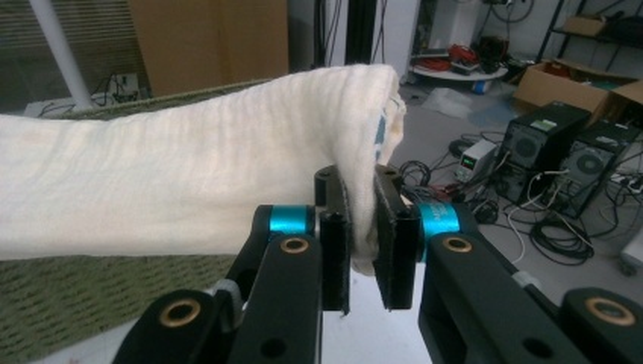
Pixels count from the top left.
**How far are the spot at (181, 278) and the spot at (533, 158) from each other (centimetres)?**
Approximately 146.7 centimetres.

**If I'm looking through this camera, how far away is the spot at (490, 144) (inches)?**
Approximately 63.4 inches.

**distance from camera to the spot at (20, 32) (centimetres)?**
Approximately 178.9 centimetres.

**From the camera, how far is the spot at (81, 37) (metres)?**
Approximately 1.865 metres.

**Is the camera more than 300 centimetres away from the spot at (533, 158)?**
No.

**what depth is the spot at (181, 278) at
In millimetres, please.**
Approximately 329 millimetres.

